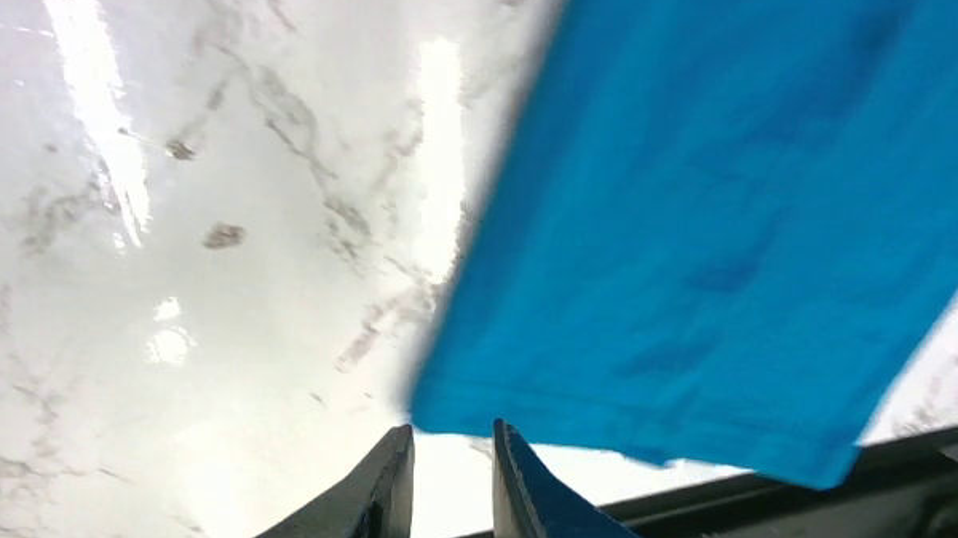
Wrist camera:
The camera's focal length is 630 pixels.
1. What distance lies between the blue cloth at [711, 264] and the tips of the gripper in inches? Answer in JSON.
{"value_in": 5.2}
